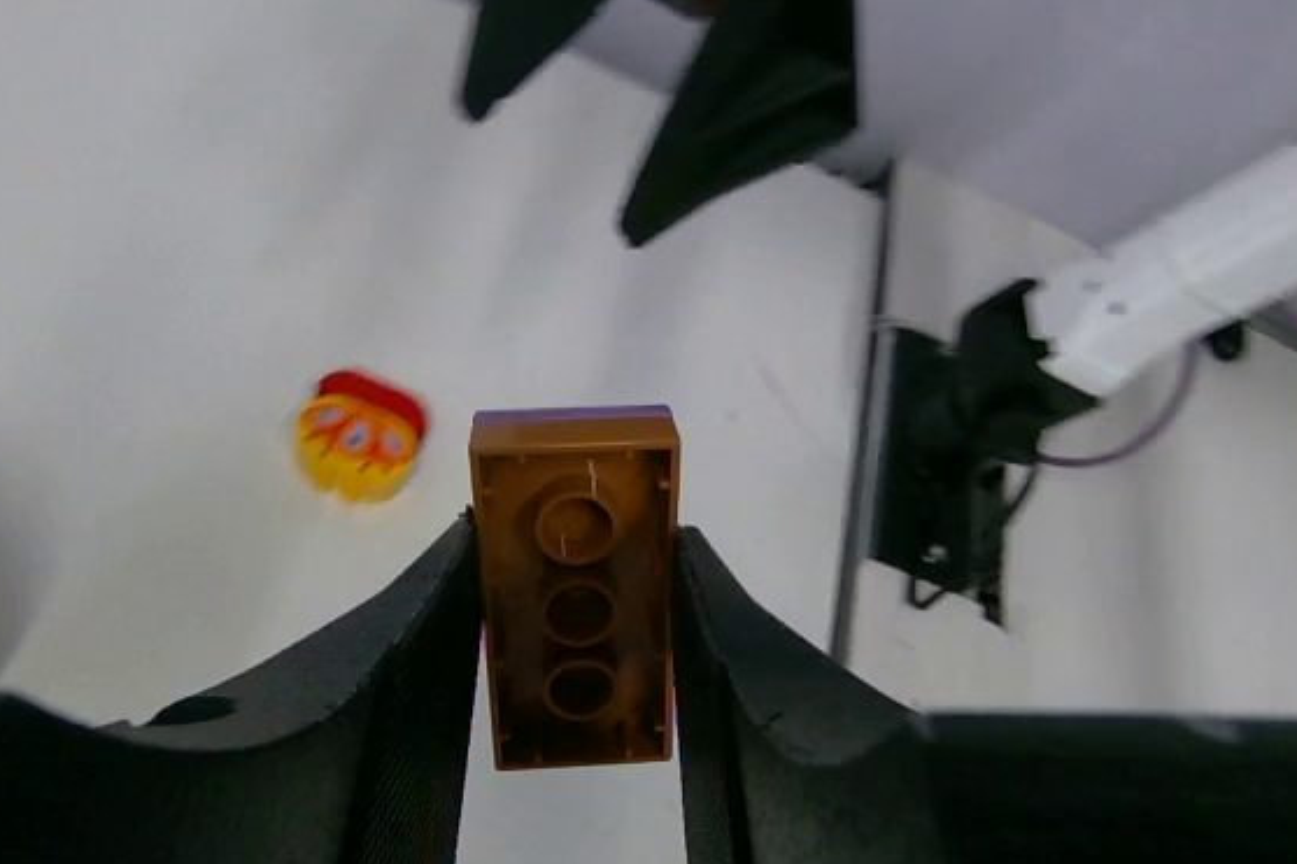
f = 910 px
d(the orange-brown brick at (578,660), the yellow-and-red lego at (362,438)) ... 14 inches
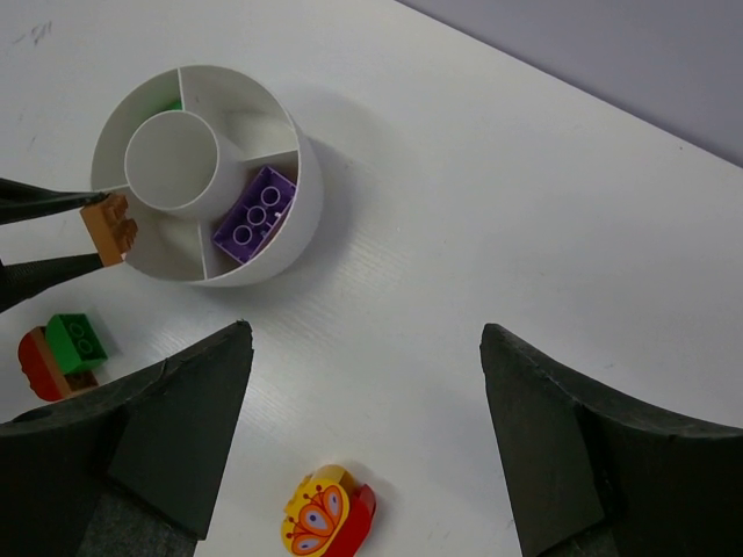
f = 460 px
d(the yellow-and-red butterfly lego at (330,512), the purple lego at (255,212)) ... 9 inches
